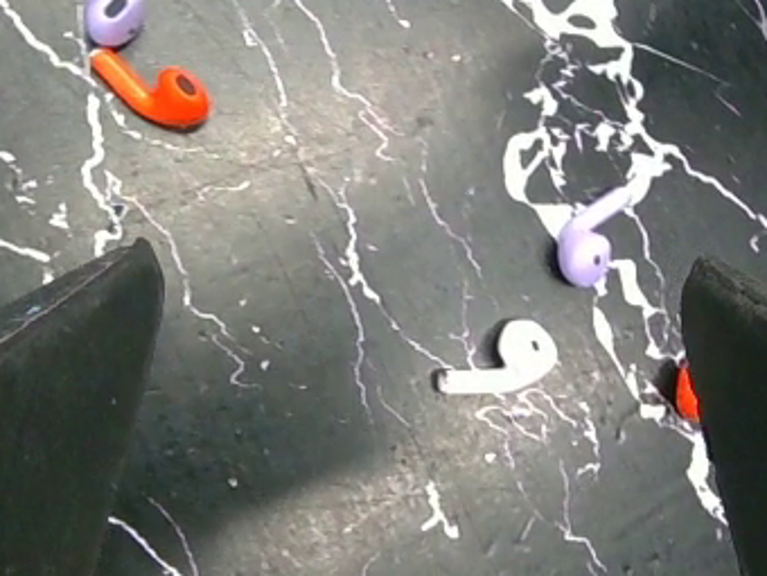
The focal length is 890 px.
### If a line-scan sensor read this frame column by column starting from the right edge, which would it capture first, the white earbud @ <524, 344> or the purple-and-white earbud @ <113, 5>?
The white earbud.

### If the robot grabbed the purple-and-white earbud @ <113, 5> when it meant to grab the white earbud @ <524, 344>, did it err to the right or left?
Left.

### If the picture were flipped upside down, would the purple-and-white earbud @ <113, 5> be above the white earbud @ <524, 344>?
No.

